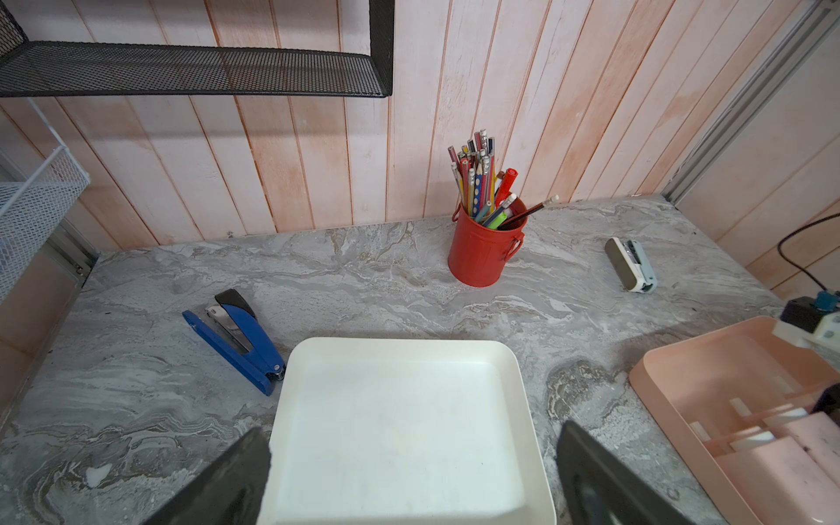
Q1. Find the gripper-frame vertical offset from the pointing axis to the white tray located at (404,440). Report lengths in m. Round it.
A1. For the arm to point straight at the white tray located at (404,440), its up/down shift in the gripper's frame is 0.21 m down.

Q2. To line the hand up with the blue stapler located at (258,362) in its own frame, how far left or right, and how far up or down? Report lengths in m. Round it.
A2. The gripper should go 0.18 m to the left and 0.15 m down.

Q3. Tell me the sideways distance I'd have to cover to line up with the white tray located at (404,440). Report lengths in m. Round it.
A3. Looks like 0.01 m to the left.

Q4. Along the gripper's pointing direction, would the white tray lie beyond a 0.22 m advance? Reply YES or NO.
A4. NO

